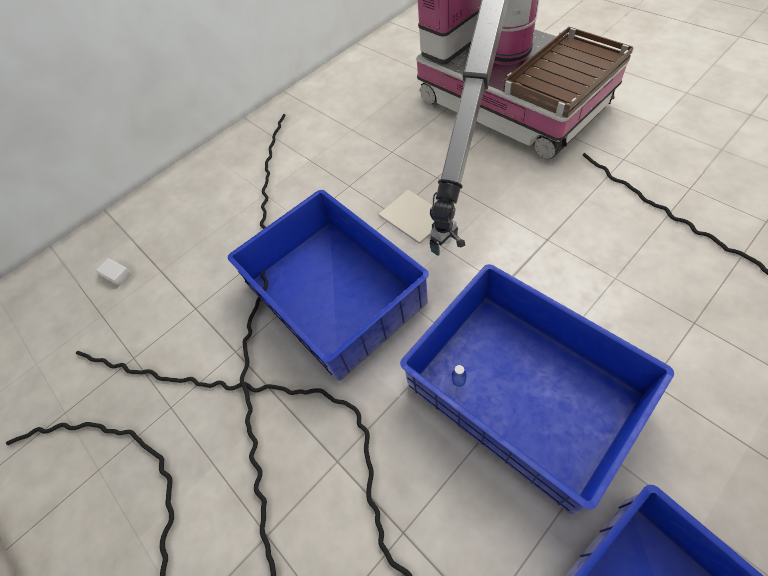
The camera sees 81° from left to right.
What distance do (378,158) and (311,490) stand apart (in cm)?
155.0

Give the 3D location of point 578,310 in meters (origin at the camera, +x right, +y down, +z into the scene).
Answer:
(0.727, 0.084, 1.687)

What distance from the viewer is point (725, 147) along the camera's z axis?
2.034m

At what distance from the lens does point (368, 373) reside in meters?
1.651

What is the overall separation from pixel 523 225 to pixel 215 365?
1.383 meters

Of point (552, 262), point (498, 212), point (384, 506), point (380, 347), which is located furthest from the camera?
point (498, 212)

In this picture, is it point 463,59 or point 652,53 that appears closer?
point 463,59

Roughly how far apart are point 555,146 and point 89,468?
225.6cm

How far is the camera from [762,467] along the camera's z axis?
134.0 centimetres

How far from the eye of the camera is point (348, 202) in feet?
6.987

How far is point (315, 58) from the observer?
2.725 meters

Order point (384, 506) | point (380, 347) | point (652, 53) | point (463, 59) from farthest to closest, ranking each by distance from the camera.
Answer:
point (652, 53) → point (463, 59) → point (380, 347) → point (384, 506)

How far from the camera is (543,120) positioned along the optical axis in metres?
1.970

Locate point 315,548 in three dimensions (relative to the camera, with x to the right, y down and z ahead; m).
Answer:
(-0.207, 0.788, 1.366)

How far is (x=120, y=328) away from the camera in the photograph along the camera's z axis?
1893mm

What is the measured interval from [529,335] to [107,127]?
2093mm

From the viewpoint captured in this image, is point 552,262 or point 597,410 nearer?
point 597,410

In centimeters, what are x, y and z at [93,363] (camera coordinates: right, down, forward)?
(-116.8, 30.4, 181.6)

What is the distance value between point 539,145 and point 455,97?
49.4 cm

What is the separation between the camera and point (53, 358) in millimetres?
1852

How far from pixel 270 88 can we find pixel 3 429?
207.2 centimetres

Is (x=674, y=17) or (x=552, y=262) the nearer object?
(x=552, y=262)

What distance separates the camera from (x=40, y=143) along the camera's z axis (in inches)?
76.88
